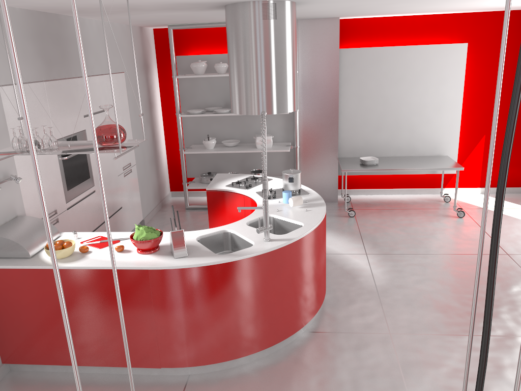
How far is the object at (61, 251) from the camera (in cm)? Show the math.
Edges: (45, 252), (75, 244)
Actual size: about 21.6 cm
Size in the image = sqrt((75 - 45)^2 + (252 - 244)^2) = 31 px
Focal length: about 450 px
Depth = focal length * actual size / size in the image = 450 * 21.6 / 31 = 313.5 cm
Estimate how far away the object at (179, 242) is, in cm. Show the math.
Edges: (176, 230), (180, 257)
Actual size: about 19.1 cm
Size in the image = sqrt((180 - 176)^2 + (257 - 230)^2) = 27 px
Depth = focal length * actual size / size in the image = 450 * 19.1 / 27 = 318.3 cm
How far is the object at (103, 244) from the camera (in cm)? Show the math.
Edges: (80, 242), (119, 242)
Actual size: about 29.2 cm
Size in the image = 119 - 80 = 39 px
Depth = focal length * actual size / size in the image = 450 * 29.2 / 39 = 336.9 cm
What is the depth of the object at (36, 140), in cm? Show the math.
Edges: (34, 127), (39, 149)
Actual size: about 14.7 cm
Size in the image = sqrt((39 - 34)^2 + (149 - 127)^2) = 23 px
Depth = focal length * actual size / size in the image = 450 * 14.7 / 23 = 287.6 cm
